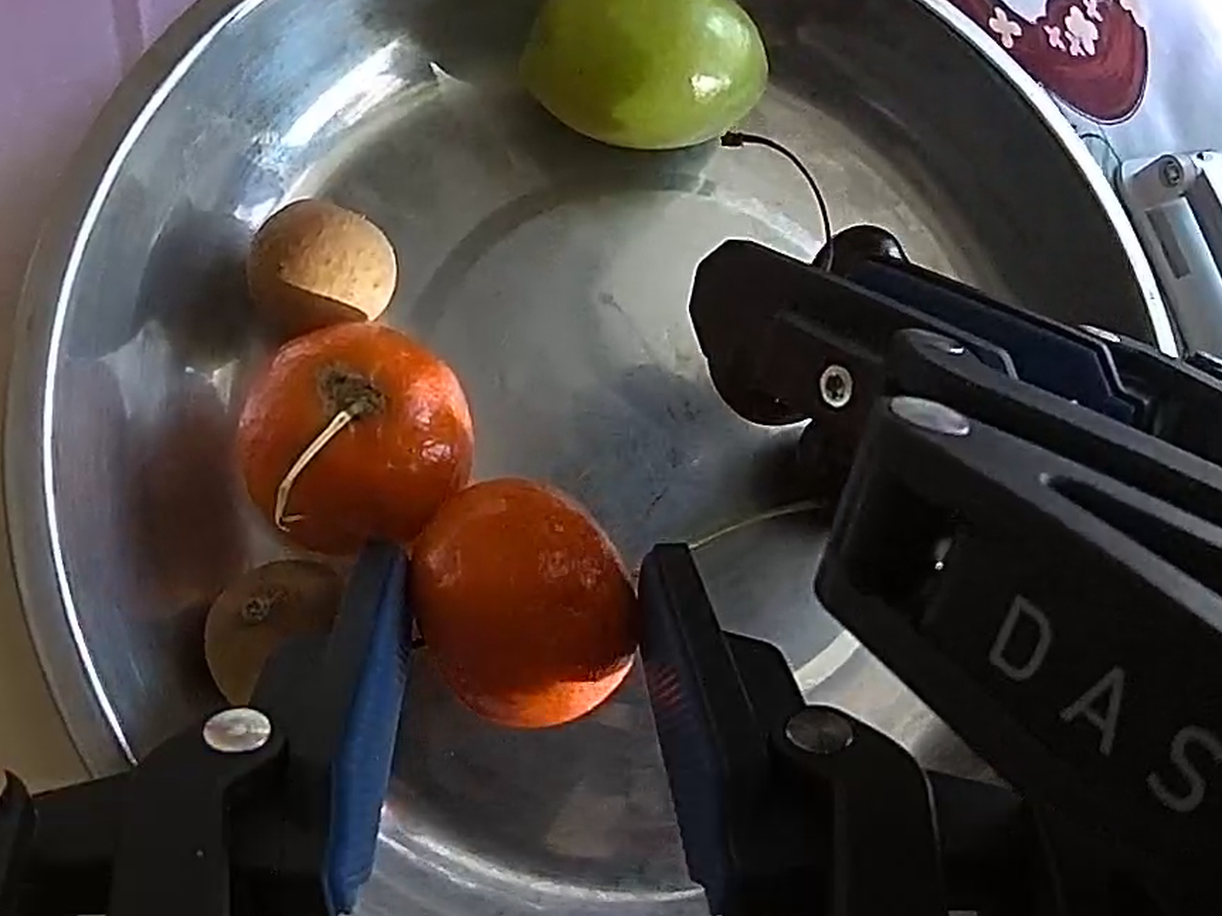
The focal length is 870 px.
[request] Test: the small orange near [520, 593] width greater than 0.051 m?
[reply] no
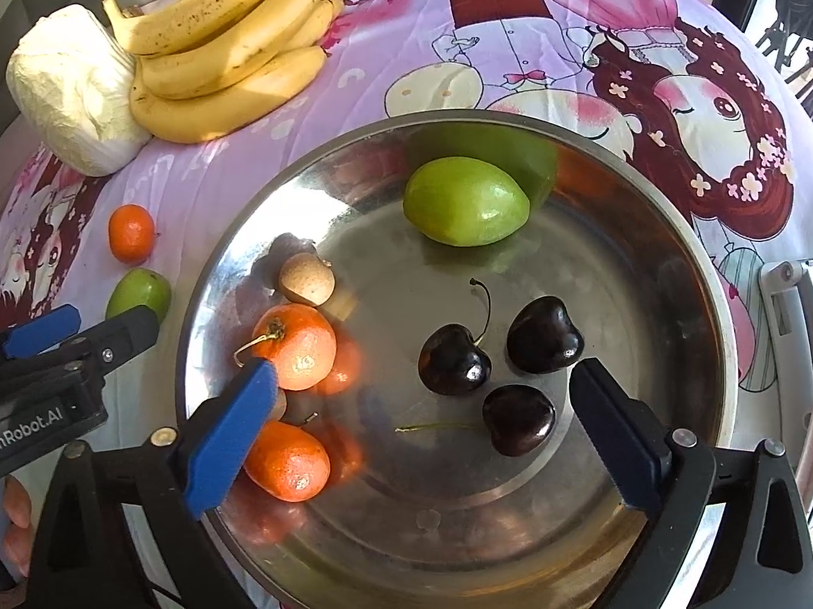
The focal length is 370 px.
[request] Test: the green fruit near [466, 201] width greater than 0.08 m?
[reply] no
